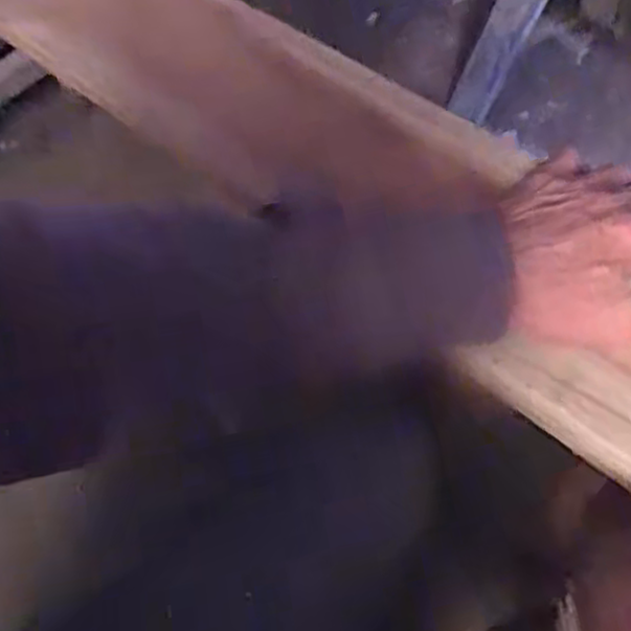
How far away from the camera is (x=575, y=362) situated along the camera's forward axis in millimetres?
396

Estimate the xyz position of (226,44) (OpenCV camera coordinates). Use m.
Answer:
(-0.065, -0.202, 0.568)

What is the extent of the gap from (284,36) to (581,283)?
0.30 meters

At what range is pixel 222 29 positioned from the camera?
1.865 ft

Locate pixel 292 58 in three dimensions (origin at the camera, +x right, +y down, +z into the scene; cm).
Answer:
(-1.6, -18.5, 54.3)

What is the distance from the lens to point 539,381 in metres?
0.40

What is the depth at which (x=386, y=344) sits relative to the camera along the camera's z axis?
723mm

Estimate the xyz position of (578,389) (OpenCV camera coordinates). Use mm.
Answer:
(138, 38, 398)

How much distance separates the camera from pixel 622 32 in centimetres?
115.1

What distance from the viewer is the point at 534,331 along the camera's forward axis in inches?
15.61

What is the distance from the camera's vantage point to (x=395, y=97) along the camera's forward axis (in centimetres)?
51.9

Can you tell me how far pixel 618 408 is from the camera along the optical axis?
39.3cm

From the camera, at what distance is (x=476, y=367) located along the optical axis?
42.2cm
